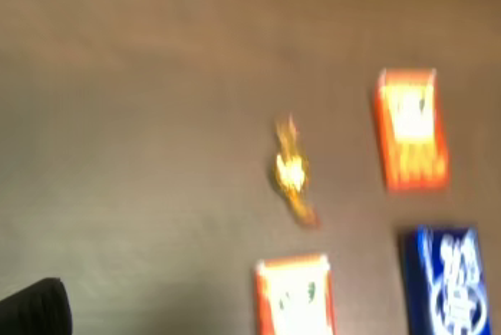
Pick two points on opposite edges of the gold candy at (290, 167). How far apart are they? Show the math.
Physical span ≈ 5.8 cm
Edges: (282, 121), (300, 220)
Span in pixels = √((300 - 282)² + (220 - 121)²) = 101 px
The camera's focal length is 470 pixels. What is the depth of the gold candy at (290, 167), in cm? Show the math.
Distance from the camera = focal length · physical span / span in pixels = 470 · 5.8 / 101 = 27.0 cm
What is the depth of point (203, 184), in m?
0.253
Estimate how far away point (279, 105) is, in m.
0.278
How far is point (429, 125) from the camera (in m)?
0.292
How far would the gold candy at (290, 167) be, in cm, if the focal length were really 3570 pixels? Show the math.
Distance from the camera = focal length · physical span / span in pixels = 3570 · 5.8 / 101 = 205.0 cm
